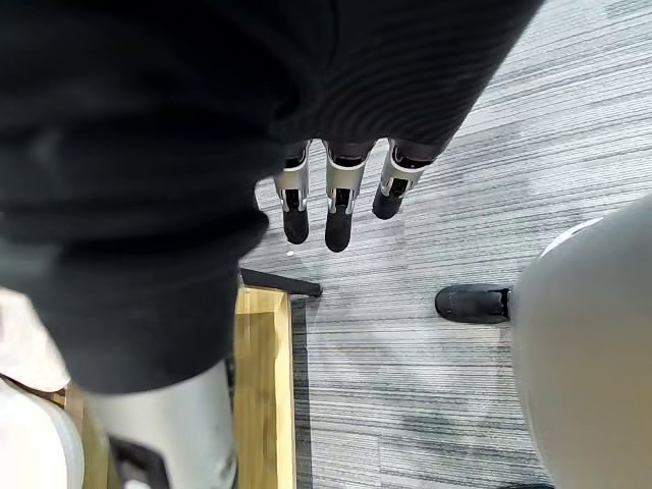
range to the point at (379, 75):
7.0 cm
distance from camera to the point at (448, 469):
51.6 cm
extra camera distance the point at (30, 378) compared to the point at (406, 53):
16.7 cm
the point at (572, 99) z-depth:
51.0 cm
